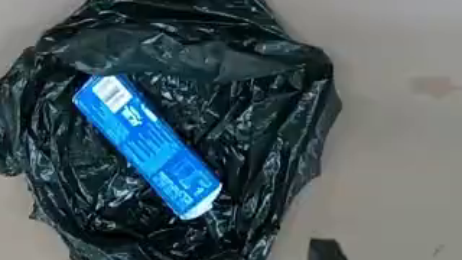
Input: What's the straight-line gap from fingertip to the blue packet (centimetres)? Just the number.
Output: 42.9
